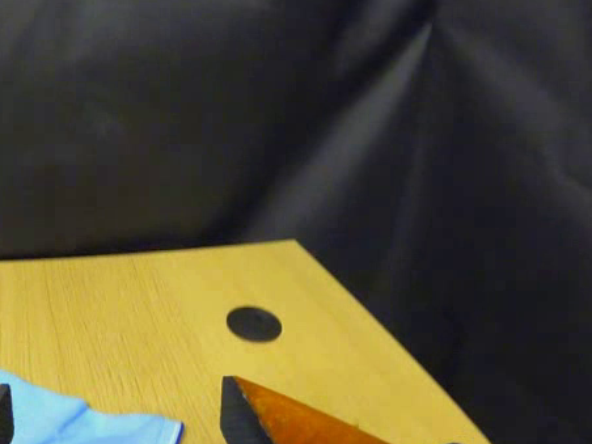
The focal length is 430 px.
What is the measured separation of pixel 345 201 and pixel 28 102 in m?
0.475

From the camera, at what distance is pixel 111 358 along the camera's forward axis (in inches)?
11.08

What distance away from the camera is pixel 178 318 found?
0.349m

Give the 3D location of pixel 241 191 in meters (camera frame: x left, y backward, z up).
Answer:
(0.066, -0.510, 0.041)

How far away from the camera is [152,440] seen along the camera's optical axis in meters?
0.228

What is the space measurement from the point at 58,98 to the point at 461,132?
23.04 inches

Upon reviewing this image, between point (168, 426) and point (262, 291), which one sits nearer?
point (168, 426)

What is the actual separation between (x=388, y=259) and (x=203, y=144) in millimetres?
473

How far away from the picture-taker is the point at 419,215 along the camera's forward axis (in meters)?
0.715

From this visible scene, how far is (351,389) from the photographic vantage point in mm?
333

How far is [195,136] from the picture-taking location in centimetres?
42.4

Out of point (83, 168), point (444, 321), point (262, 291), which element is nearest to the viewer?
point (83, 168)

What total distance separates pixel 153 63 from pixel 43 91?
0.108 m

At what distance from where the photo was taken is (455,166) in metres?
0.657

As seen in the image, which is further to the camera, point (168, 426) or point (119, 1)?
point (119, 1)

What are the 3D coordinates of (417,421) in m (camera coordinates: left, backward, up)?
(-0.123, -0.317, -0.185)

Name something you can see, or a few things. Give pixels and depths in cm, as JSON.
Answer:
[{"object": "desk", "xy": [92, 300], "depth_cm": 33.1}]

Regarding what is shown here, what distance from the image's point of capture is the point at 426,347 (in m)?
0.743
